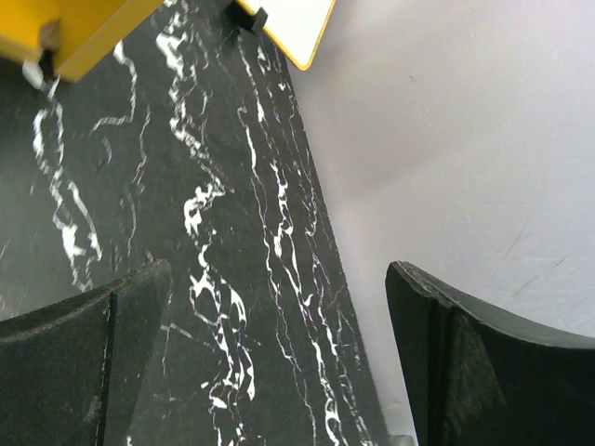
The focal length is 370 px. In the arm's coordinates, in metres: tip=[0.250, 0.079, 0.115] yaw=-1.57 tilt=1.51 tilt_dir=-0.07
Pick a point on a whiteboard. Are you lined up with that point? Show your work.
Whiteboard: at (296, 22)
Spot straight below the gripper: (131, 320)
Offset right in the picture ≈ 0.098 m
Offset up in the picture ≈ 0.422 m
Picture right, in the arm's axes = (cos(yaw), sin(yaw)) = (cos(-1.57), sin(-1.57)) = (0.001, -1.000)
Picture up, in the arm's axes = (-sin(yaw), cos(yaw)) = (1.000, 0.001)
Move = offset right × picture right + offset up × picture up = 0.098 × (0.001, -1.000) + 0.422 × (1.000, 0.001) = (0.422, -0.098) m
Goal = tip + move = (0.250, 0.079) + (0.422, -0.098) = (0.672, -0.019) m
Distance to move = √(0.422² + (-0.098)²) = 0.433 m
Lined up (within 0.02 m)? 0.433 ≥ 0.02, so no
